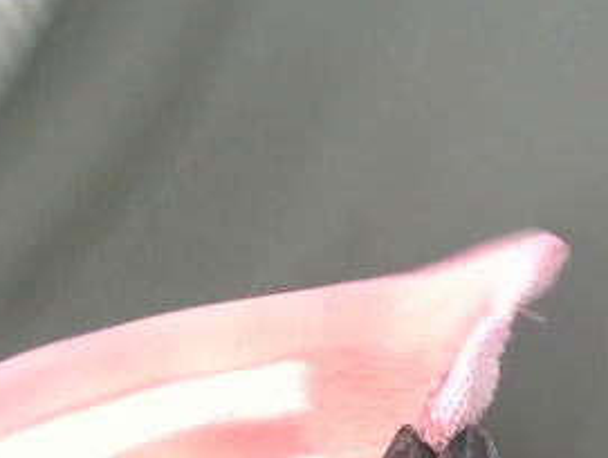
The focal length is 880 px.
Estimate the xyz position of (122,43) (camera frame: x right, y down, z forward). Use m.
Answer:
(-0.068, -0.070, 0.367)

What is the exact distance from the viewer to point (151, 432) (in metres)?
0.181

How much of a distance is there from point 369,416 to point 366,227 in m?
0.179

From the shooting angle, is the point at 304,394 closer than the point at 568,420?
Yes

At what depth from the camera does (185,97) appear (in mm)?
357

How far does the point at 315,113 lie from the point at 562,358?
0.432 feet

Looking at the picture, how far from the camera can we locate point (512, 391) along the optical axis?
1.006 ft

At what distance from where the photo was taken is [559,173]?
324mm

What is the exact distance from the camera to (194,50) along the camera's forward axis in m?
0.361

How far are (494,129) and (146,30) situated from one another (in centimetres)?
14.1

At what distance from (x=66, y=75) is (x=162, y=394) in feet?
0.709

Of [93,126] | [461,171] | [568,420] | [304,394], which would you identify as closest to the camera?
[304,394]

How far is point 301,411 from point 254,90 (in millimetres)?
209

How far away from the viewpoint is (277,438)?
166 millimetres

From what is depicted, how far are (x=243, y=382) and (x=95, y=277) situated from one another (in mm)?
185

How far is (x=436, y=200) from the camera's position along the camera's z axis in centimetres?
32.9

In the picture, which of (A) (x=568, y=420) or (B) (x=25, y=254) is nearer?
(A) (x=568, y=420)

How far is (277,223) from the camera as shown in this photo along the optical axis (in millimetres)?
338

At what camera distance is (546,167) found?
0.325 meters

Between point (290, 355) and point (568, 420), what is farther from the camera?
point (568, 420)

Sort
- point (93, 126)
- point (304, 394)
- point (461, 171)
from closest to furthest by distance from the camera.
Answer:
point (304, 394) → point (461, 171) → point (93, 126)

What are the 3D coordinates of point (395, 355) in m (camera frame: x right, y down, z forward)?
(0.017, 0.023, 0.156)

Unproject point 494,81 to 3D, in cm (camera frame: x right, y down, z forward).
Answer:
(7.3, -5.6, 33.7)
